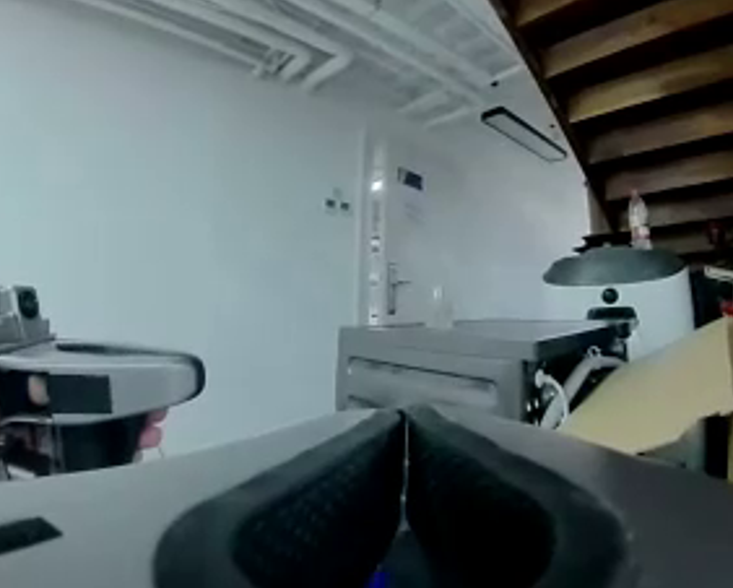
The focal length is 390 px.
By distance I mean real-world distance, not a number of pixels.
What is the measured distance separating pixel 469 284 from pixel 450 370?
2.480 meters

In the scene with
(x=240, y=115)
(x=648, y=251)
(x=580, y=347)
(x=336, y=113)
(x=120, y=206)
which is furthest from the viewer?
(x=336, y=113)

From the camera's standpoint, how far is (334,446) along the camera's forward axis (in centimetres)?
9.3

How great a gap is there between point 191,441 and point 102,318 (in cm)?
75.6

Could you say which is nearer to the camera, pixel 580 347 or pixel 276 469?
pixel 276 469

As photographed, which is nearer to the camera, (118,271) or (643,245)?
(643,245)

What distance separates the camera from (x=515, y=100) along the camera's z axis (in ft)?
8.983

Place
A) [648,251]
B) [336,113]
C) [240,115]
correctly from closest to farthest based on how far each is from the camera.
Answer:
[648,251], [240,115], [336,113]

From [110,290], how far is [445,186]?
2364 millimetres

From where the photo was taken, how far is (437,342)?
0.723 meters

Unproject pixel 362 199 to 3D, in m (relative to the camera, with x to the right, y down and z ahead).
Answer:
(-0.033, -0.628, 2.558)

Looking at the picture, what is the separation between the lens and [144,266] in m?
1.845

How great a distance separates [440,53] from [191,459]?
91.23 inches

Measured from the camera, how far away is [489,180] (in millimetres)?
3262

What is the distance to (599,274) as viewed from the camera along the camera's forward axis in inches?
44.89

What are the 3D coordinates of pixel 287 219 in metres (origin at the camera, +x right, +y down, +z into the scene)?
(-0.472, -0.425, 2.270)

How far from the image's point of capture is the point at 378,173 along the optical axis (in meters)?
2.593

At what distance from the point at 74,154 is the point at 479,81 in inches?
93.70

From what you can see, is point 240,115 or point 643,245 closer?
point 643,245

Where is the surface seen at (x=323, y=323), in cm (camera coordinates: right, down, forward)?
(-26.1, 18.4, 242.3)

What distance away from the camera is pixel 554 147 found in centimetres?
297.0

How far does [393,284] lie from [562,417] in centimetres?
210.6

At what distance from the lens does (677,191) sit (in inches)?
63.92
